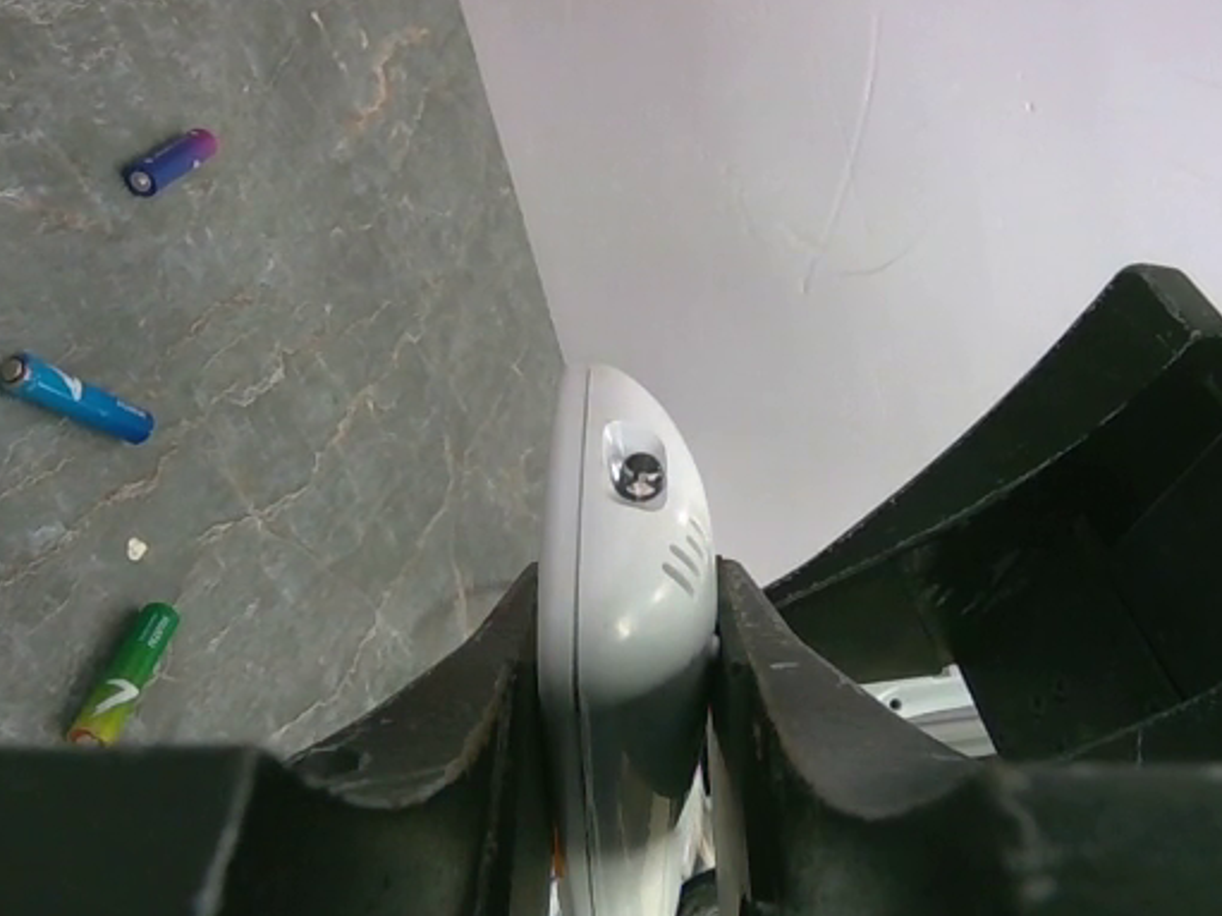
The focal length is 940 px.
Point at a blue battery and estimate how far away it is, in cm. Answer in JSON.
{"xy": [27, 379], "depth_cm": 23.2}
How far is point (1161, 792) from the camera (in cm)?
3.3
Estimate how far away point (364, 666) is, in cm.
36.8
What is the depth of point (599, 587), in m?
0.09
